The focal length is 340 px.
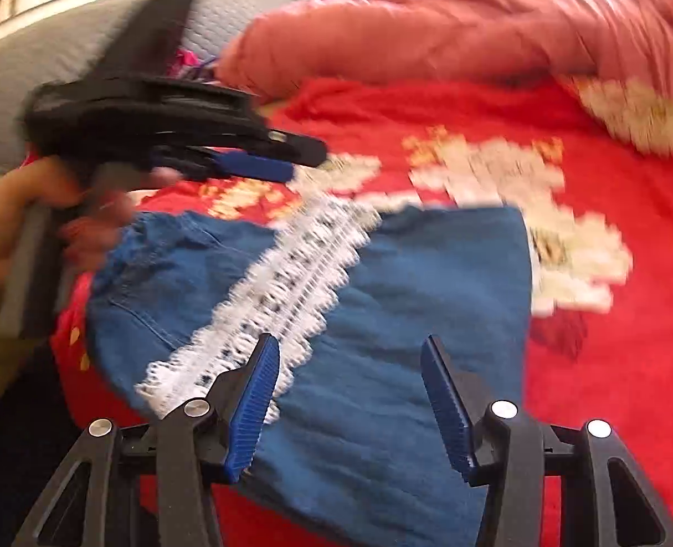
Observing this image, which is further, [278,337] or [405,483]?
[278,337]

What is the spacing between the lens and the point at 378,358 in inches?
6.80

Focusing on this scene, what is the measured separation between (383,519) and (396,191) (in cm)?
29.3

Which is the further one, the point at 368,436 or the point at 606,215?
the point at 606,215

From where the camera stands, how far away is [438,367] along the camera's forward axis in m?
0.097

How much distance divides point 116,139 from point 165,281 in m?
0.133

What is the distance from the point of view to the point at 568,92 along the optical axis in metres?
0.370

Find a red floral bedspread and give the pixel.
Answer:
[658,366]

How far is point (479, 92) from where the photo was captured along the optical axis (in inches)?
18.12

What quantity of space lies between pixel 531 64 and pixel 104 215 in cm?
59.9

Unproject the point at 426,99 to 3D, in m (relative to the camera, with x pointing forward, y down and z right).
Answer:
(0.498, -0.288, 0.148)

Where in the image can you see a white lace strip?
(287, 282)

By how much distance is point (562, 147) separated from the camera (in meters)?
0.346

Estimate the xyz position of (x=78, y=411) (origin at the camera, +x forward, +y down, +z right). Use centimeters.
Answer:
(19.8, 11.3, -20.8)

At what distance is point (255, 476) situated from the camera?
0.133 metres

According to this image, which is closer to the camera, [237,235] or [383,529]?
[383,529]

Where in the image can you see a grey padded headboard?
(49,77)

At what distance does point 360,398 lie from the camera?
0.514 feet

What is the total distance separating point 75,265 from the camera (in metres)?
0.142
